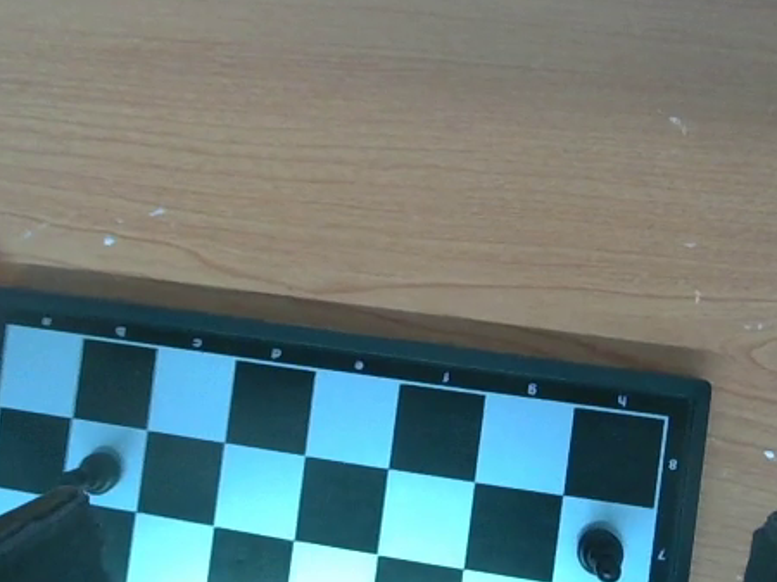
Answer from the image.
[request] Give a pixel on the board, and its distance along the optical axis in inches.
[reply] (353,510), 9.7 inches
